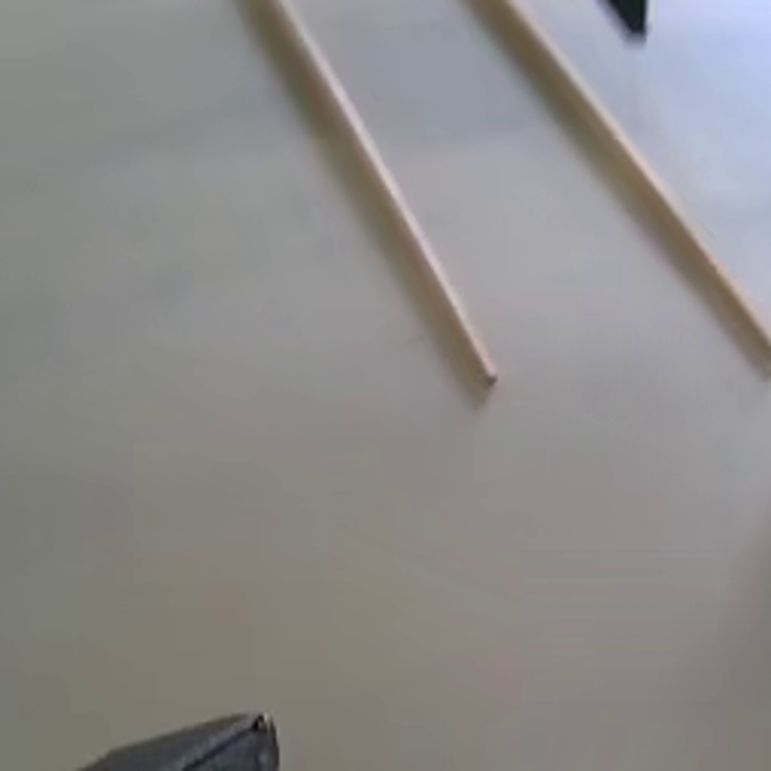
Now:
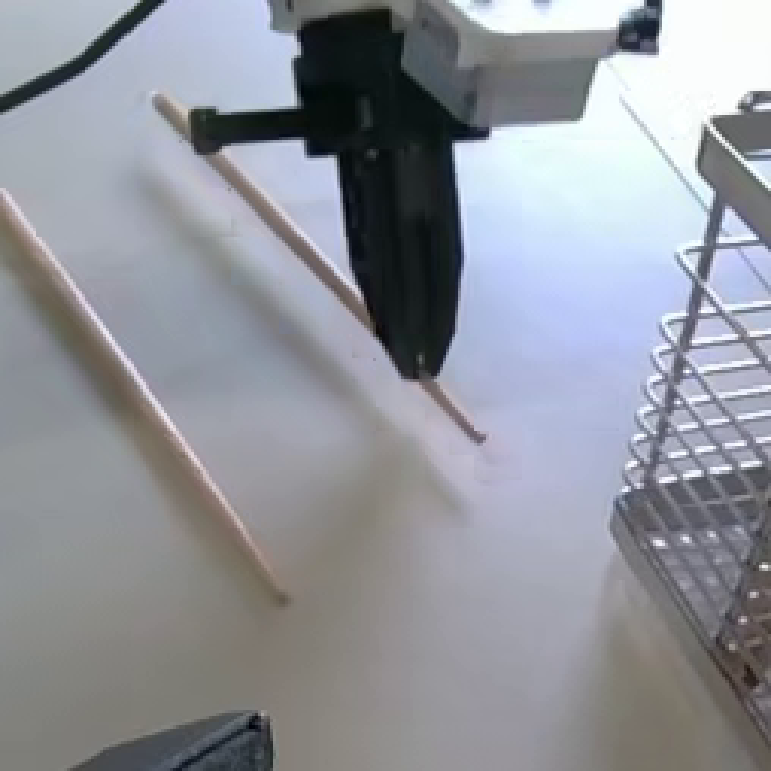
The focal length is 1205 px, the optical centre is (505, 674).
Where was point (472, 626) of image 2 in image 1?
[682, 432]
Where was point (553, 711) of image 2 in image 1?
[757, 528]
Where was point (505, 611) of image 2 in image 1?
[718, 420]
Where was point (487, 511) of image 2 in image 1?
[711, 315]
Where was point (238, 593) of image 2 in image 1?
[447, 370]
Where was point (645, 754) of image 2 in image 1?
out of view
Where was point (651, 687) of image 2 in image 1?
out of view
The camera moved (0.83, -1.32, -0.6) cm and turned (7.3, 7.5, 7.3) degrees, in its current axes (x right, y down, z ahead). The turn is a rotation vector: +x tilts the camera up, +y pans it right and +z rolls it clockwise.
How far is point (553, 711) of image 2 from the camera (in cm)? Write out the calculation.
Same point in image 1: (757, 528)
Lens distortion: small
Without the rotation = (757, 528) rotated by (-7.3, -7.5, -7.3) degrees = (584, 663)
Shift in y = 663 − 711 = -48 px
Pixels from centre = 663 − 674 = -11 px
Depth = (focal length × move down − pixels from centre × move ahead) / shift = (1205 × (-1.32) − (-11) × (-0.6)) / (-48) = (-1590.6 − 6.6) / (-48) = -1597.2 / (-48) = 33.3 cm
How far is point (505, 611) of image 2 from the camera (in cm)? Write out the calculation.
Same point in image 1: (718, 420)
Lens distortion: small
Without the rotation = (718, 420) rotated by (-7.3, -7.5, -7.3) degrees = (533, 565)
Shift in y = 565 − 611 = -46 px
Pixels from centre = 565 − 674 = -109 px
Depth = (focal length × move down − pixels from centre × move ahead) / shift = (1205 × (-1.32) − (-109) × (-0.6)) / (-46) = (-1590.6 − 65.4) / (-46) = -1656 / (-46) = 36.0 cm
